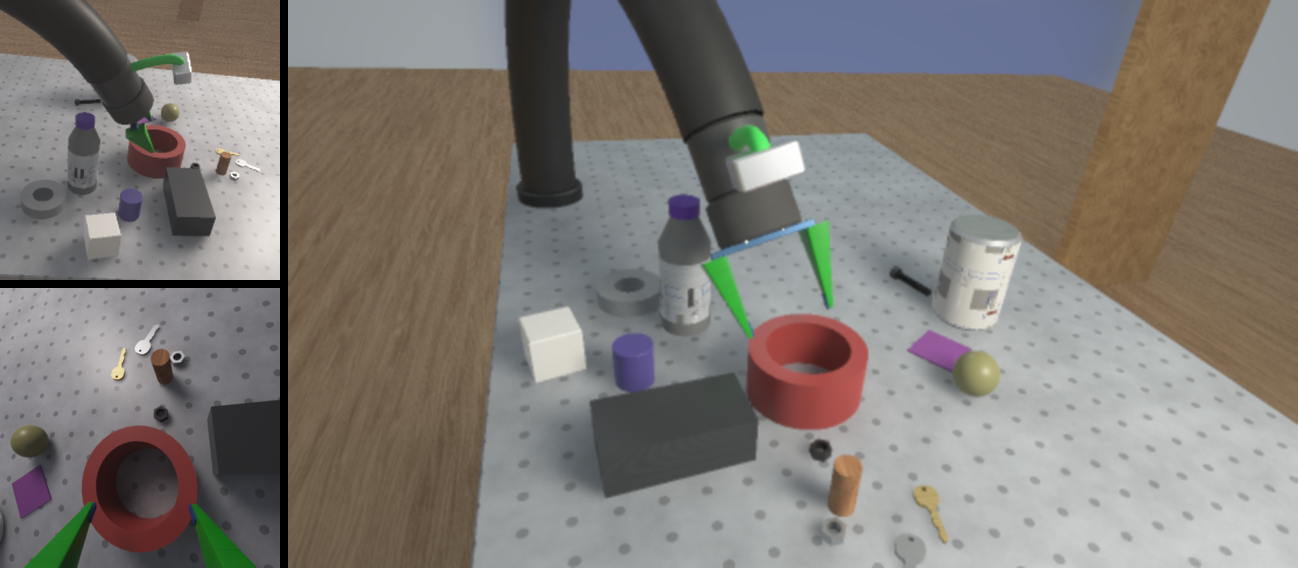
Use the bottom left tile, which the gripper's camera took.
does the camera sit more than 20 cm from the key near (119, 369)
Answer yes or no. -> yes
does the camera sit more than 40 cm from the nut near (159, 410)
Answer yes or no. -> no
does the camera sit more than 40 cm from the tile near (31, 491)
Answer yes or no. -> no
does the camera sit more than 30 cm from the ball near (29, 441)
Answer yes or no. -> no
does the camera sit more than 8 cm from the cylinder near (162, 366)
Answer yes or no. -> yes
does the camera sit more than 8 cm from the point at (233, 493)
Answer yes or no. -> yes
